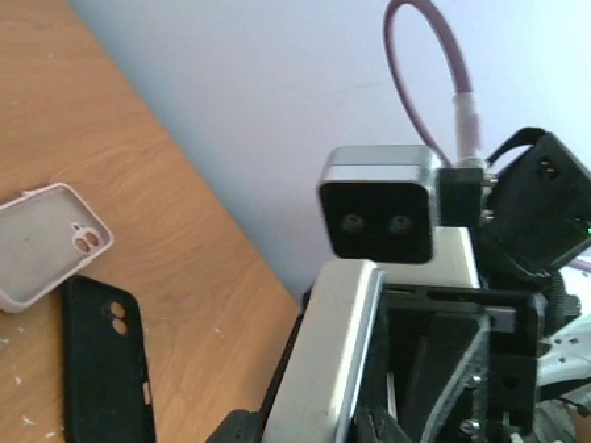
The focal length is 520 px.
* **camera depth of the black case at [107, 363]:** 41.4 cm
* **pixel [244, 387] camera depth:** 56.0 cm
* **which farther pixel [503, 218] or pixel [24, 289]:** Pixel [24, 289]
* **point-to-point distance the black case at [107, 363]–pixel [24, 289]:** 8.6 cm
